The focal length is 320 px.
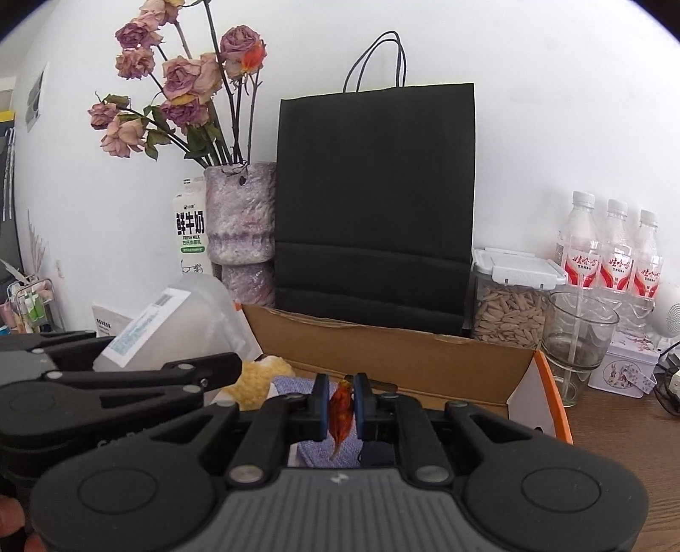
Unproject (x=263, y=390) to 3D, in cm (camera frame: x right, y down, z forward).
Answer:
(-6.4, 6.8, 24.8)

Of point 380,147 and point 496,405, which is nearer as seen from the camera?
point 496,405

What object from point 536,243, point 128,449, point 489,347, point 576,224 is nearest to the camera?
point 128,449

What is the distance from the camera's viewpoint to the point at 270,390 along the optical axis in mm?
242

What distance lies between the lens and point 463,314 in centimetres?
34.5

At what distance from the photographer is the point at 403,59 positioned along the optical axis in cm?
35.4

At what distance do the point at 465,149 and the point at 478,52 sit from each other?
0.713 feet

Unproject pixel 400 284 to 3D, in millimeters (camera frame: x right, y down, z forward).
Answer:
(69, -26, 368)

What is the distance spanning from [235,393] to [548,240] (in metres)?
0.437

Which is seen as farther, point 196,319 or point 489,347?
point 489,347

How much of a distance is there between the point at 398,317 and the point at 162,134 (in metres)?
0.438

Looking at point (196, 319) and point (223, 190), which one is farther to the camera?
point (223, 190)

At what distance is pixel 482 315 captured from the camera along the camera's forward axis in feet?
1.130

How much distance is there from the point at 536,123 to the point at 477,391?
36.7cm

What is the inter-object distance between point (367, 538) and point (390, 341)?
0.269 metres

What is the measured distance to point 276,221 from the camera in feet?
1.331

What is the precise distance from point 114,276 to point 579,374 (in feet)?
3.688

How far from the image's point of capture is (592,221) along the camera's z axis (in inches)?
11.99

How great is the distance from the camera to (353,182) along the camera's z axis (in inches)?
13.81

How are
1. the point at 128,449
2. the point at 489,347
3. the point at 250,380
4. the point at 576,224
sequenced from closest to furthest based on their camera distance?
the point at 128,449
the point at 250,380
the point at 489,347
the point at 576,224

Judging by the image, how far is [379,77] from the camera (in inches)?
14.85

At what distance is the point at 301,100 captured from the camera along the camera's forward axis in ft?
1.123

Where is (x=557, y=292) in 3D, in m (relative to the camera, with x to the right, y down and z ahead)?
(0.241, -0.016, 0.293)
